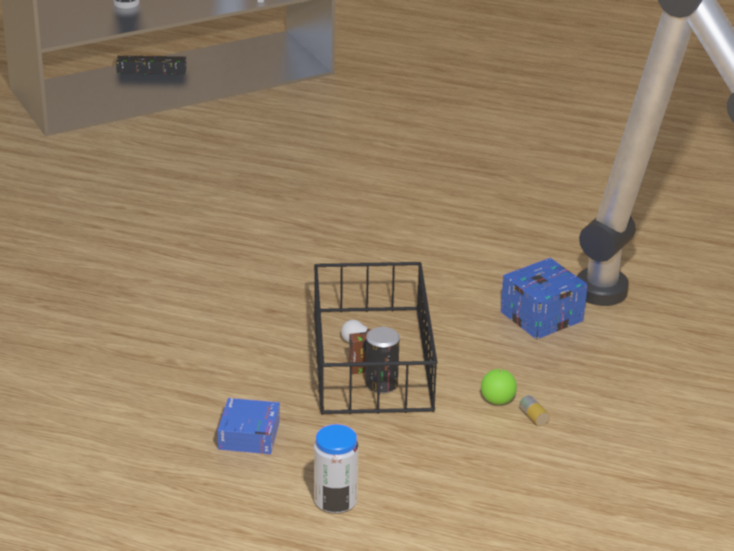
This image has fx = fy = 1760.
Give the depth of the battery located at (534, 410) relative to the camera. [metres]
3.44
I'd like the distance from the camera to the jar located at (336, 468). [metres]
3.15
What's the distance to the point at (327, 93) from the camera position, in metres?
4.62
